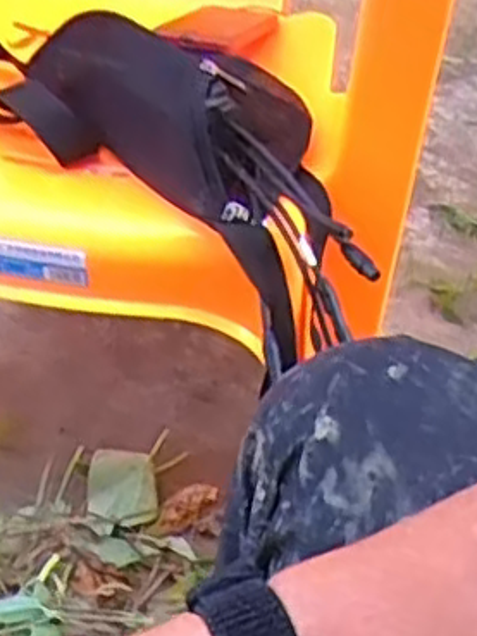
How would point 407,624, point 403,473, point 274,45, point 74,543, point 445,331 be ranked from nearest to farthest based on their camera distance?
1. point 407,624
2. point 403,473
3. point 74,543
4. point 274,45
5. point 445,331

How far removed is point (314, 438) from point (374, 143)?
50.1cm

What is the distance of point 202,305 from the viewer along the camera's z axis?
0.697 m

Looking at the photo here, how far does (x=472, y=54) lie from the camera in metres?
1.476

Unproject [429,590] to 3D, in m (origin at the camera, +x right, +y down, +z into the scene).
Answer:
(0.052, 0.074, 0.254)

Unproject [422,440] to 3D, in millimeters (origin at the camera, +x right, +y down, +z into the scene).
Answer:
(63, 42, 325)

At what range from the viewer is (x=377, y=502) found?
319mm

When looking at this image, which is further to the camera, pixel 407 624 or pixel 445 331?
pixel 445 331

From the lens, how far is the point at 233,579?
269 millimetres

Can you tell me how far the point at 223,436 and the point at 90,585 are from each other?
24.5 cm

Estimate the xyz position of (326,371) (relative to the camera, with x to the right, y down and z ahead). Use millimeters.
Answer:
(32, 20, 352)

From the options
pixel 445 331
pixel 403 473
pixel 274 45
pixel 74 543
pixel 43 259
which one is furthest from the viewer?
pixel 445 331

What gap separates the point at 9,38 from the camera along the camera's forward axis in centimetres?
90.0

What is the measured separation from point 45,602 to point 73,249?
0.853 ft

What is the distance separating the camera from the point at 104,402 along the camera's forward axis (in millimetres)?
991

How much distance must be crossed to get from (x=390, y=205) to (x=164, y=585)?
1.289 ft

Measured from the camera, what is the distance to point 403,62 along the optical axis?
0.696m

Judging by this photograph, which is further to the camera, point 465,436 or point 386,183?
point 386,183

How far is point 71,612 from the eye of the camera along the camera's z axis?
0.688 meters

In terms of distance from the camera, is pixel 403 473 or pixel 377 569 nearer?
pixel 377 569

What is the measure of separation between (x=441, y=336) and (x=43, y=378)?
0.447 meters

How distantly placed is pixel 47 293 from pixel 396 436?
44.6 cm

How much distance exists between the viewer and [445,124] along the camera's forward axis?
4.465 feet
